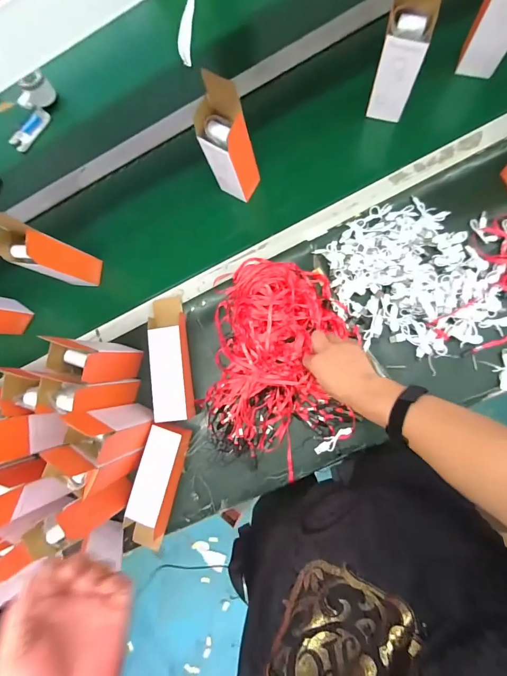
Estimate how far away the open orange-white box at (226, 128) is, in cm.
60.7
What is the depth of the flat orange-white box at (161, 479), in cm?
68.4
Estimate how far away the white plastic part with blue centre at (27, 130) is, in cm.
79.9
